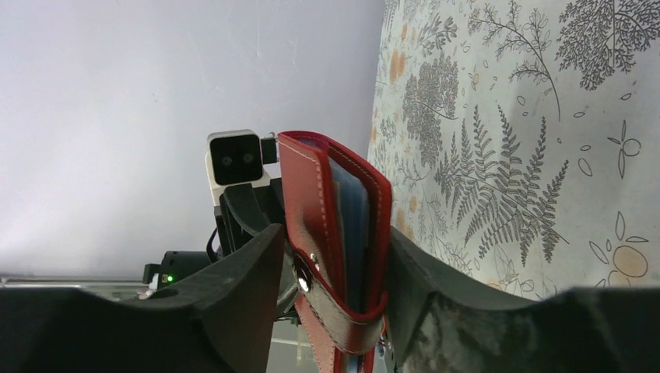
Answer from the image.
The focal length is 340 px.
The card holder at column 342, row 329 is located 4.3 centimetres from the end effector's fingertips.
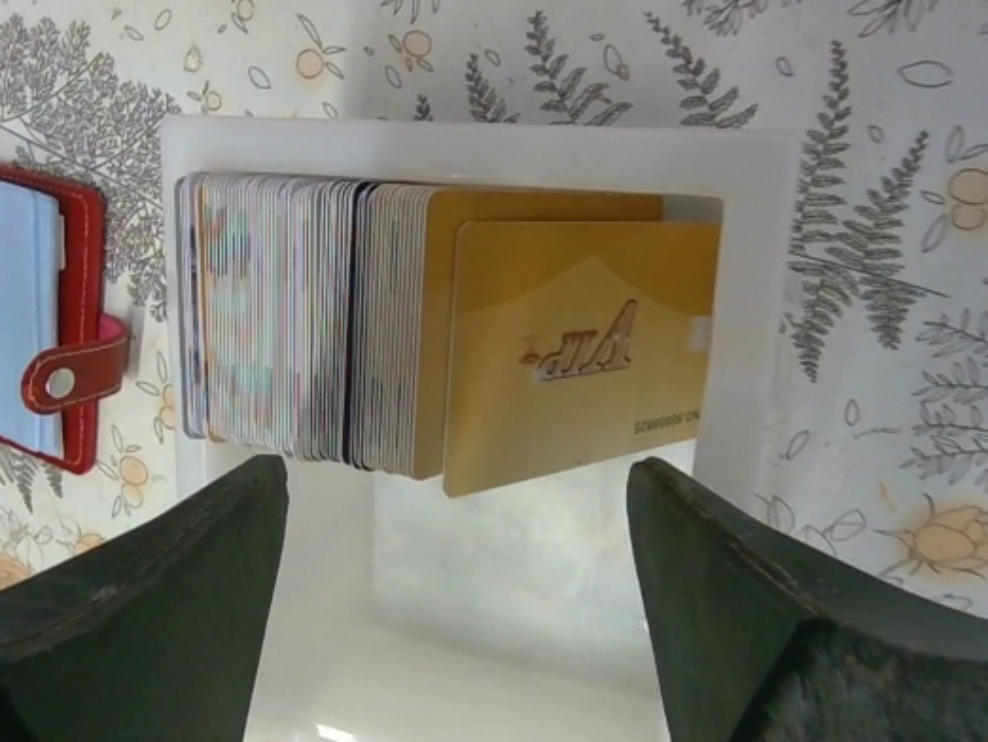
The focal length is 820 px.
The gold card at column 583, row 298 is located 4.2 centimetres from the end effector's fingertips.
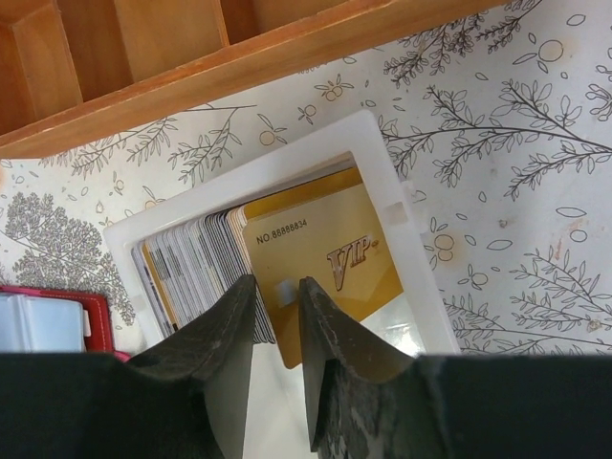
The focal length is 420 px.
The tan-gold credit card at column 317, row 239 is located 2.2 centimetres from the end effector's fingertips.
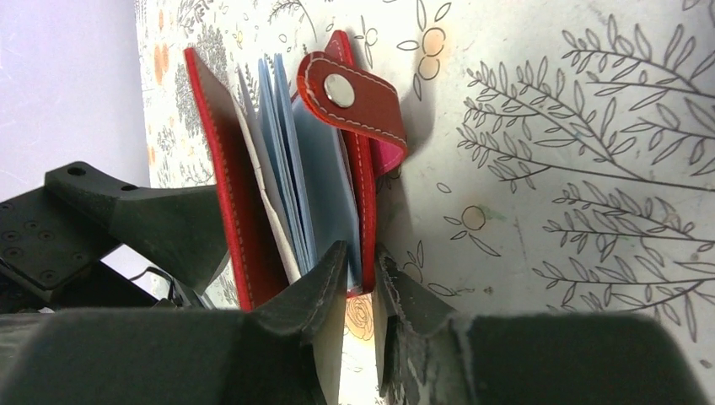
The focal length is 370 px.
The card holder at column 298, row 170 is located 4.3 centimetres from the end effector's fingertips.
